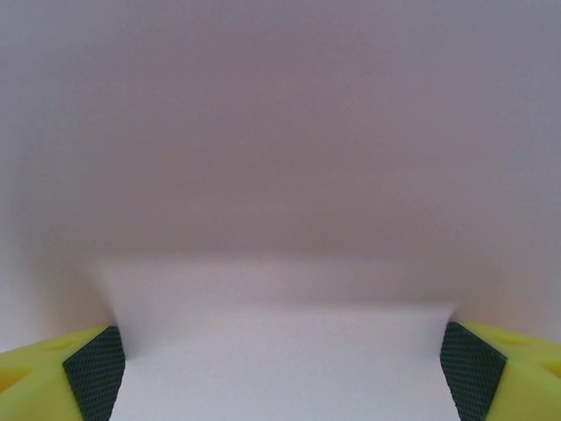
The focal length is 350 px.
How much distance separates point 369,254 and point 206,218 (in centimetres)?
3.9

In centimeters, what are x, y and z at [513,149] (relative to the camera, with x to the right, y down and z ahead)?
(4.9, -1.3, 7.1)

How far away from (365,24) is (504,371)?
7.2 cm

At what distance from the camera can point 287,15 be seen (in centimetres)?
6.2

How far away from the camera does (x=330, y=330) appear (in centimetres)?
9.0

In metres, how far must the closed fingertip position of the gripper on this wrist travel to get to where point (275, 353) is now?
0.004

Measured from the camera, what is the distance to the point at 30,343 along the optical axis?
9.4cm

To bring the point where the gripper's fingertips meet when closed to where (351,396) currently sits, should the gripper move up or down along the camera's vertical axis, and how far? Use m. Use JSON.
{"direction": "down", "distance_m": 0.019}

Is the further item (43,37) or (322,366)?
(322,366)

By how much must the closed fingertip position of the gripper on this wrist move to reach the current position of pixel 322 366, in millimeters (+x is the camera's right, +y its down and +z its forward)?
(11, 8, 3)

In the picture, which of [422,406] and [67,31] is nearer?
[67,31]

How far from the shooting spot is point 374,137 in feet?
0.231

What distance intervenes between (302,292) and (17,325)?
0.077 metres

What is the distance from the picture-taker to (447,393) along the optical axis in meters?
0.099

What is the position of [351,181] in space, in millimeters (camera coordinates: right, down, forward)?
(16, -7, 74)

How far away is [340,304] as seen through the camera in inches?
3.43

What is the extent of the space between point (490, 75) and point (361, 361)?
7.6 cm

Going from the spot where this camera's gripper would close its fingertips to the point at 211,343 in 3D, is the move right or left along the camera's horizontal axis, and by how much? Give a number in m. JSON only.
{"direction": "left", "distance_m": 0.019}

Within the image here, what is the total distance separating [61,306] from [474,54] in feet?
0.361

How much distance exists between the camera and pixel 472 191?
7.5 cm

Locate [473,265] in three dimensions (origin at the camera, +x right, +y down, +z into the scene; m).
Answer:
(0.047, 0.013, 0.082)

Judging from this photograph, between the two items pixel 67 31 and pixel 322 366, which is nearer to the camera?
pixel 67 31

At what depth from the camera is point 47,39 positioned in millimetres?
64

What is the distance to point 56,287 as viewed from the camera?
0.086m

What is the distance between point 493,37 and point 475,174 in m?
0.027
